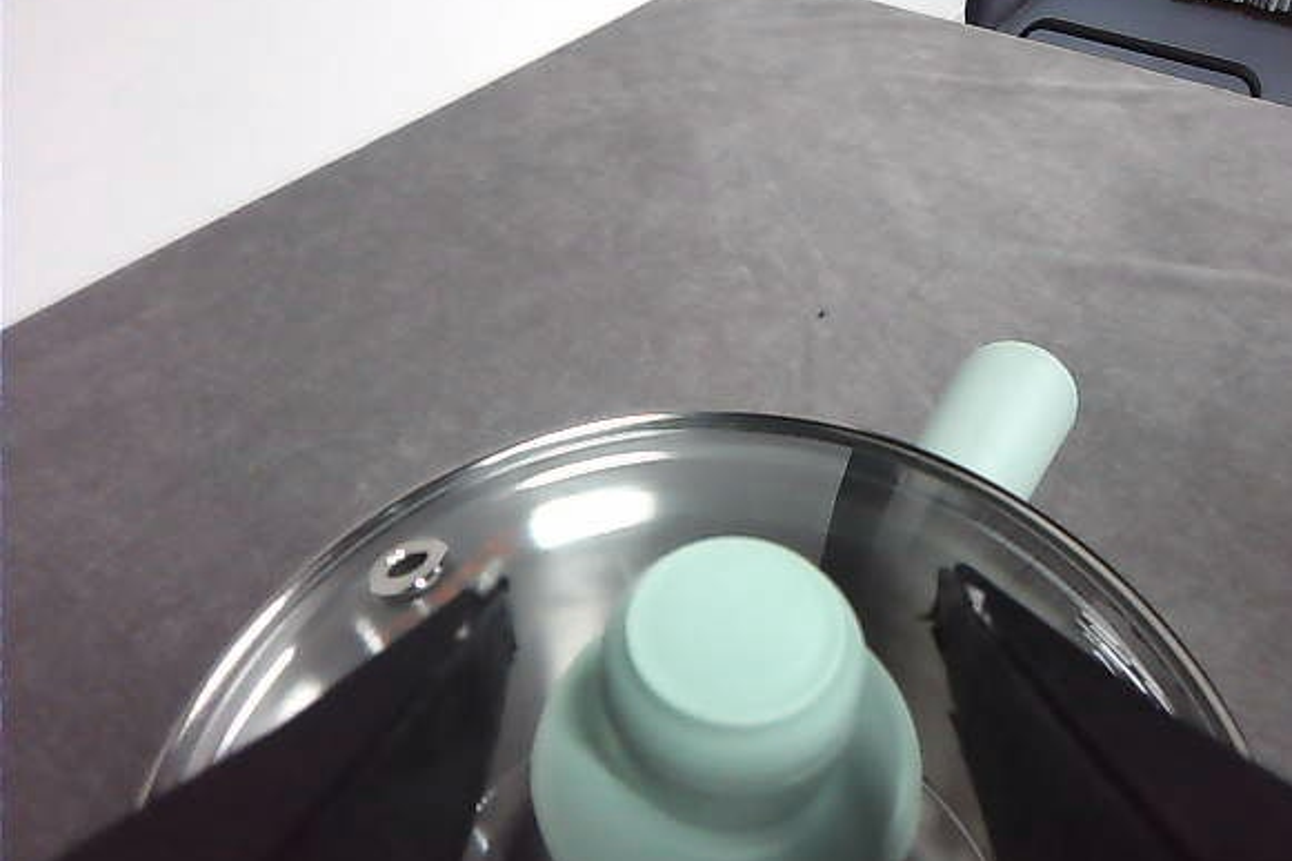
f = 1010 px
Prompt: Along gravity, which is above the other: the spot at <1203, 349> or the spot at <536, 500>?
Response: the spot at <536, 500>

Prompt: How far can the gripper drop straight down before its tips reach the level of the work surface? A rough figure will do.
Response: ~183mm

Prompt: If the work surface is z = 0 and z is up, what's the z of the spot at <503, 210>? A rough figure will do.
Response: ~0mm

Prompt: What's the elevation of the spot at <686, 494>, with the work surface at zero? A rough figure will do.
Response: ~135mm

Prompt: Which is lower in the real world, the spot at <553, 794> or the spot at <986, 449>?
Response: the spot at <986, 449>

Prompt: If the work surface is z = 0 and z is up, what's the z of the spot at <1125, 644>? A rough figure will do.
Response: ~143mm

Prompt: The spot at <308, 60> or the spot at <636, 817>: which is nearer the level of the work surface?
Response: the spot at <308, 60>

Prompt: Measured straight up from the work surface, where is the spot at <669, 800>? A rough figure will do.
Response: ~170mm

